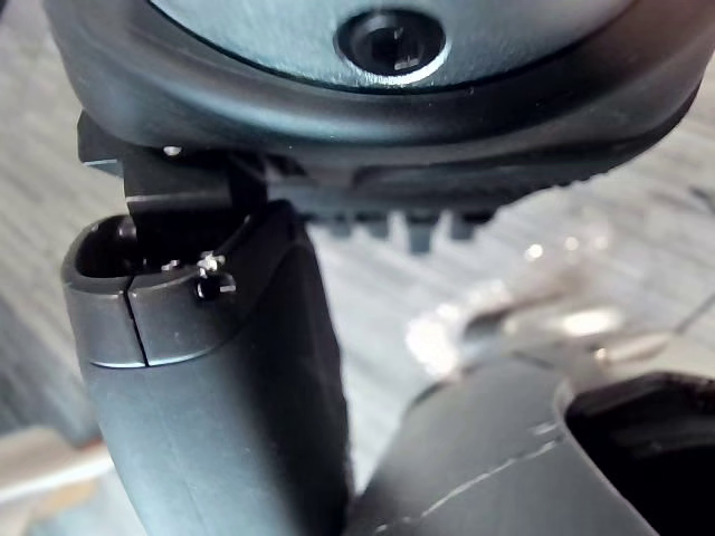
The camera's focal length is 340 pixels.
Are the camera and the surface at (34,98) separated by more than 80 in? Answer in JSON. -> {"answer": false}
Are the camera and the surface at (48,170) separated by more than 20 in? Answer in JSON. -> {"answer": true}
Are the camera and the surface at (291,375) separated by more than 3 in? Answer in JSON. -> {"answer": false}
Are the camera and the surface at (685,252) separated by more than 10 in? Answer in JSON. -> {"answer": true}
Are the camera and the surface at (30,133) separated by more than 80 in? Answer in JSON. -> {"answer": false}
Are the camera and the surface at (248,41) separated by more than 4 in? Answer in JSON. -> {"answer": false}
